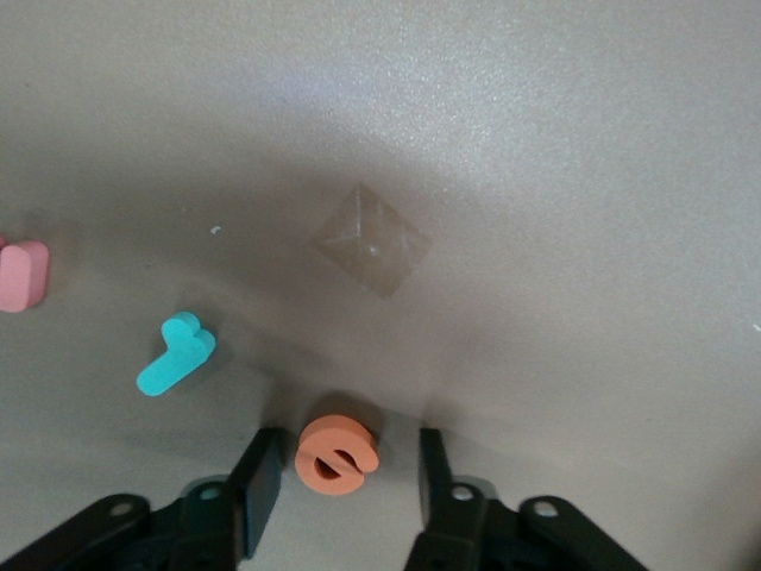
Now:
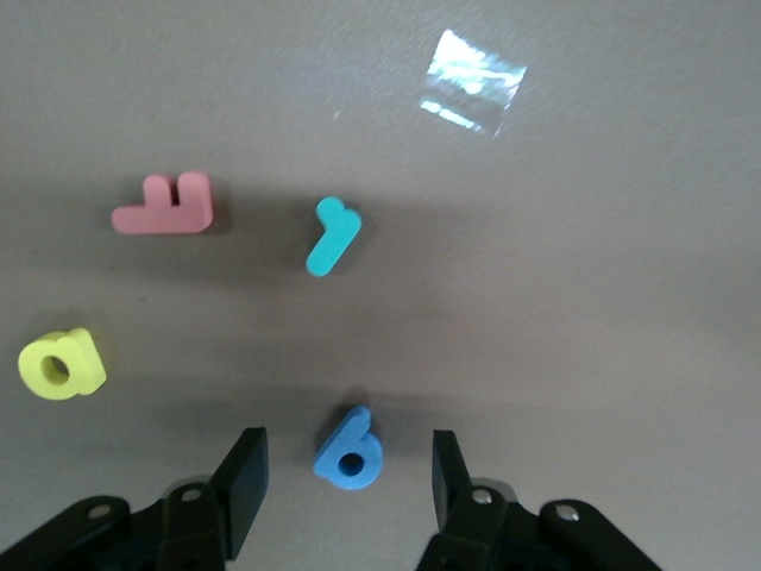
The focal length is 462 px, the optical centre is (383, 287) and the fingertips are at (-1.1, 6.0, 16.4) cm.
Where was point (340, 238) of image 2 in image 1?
[183, 362]
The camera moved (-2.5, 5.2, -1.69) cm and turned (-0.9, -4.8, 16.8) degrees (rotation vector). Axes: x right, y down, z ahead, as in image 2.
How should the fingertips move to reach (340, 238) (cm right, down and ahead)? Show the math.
Match in image 1: (183, 362)
Lens distortion: small
Corrected for the turn = (183, 362) rotated by (0.9, 4.8, -16.8) degrees = (255, 400)
Disparity in y = 400 - 238 = 162 px
Pixels from centre = 400 - 287 = 113 px
Depth = (focal length * move down - pixels from centre * move ahead) / disparity = (462 * 5.2 - 113 * (-1.69)) / 162 = (2402.4 - (-190.97)) / 162 = 2593.37 / 162 = 16.0 cm
Right of the camera = (x - centre x) * depth / focal length = (340 - 383) * 16.0 / 462 = -1.5 cm
Down from the camera = (y - centre y) * depth / focal length = (238 - 287) * 16.0 / 462 = -1.7 cm
From the fingertips = (right, down, depth) - fingertips = (-1.5, -1.7, 16.0) - (-1.1, 6.0, 16.4) = (-0.4, -7.7, -0.4) cm
Between the fingers? no
